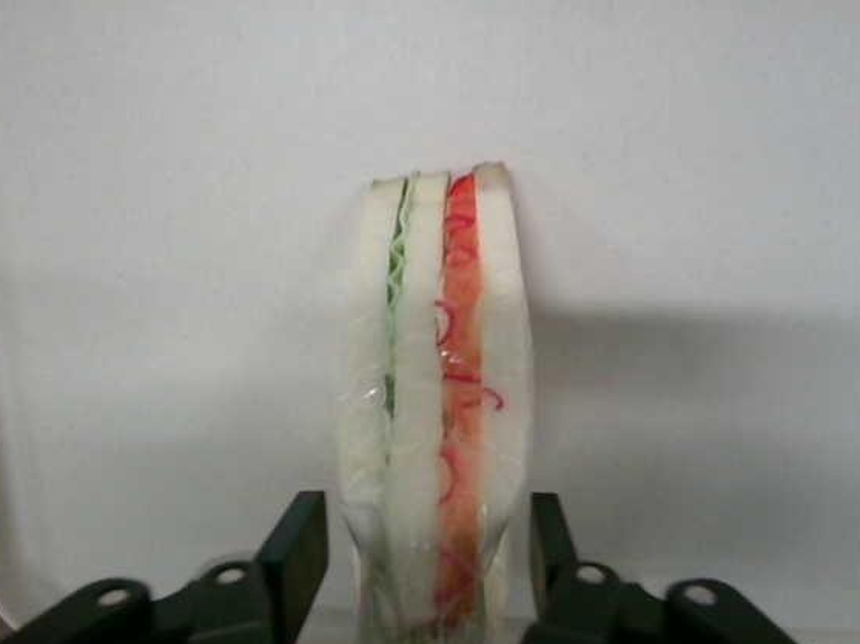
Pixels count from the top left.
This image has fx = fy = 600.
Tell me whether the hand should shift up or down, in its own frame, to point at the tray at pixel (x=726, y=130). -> up
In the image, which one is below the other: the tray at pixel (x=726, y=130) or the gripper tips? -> the gripper tips
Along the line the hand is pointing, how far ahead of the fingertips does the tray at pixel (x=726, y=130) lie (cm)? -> 5.5 cm
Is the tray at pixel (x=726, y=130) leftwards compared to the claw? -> no
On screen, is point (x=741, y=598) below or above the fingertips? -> below
